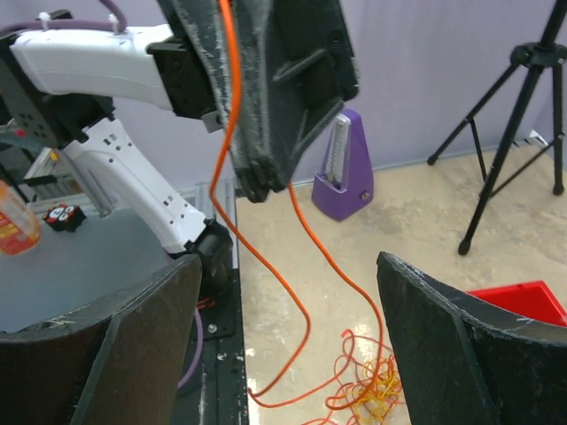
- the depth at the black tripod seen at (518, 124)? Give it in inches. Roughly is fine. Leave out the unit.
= 20
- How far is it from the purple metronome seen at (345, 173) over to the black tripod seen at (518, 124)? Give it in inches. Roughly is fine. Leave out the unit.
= 11
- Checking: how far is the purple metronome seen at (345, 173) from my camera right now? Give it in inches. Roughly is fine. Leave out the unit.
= 26
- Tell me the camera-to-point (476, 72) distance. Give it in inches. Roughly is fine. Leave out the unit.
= 28
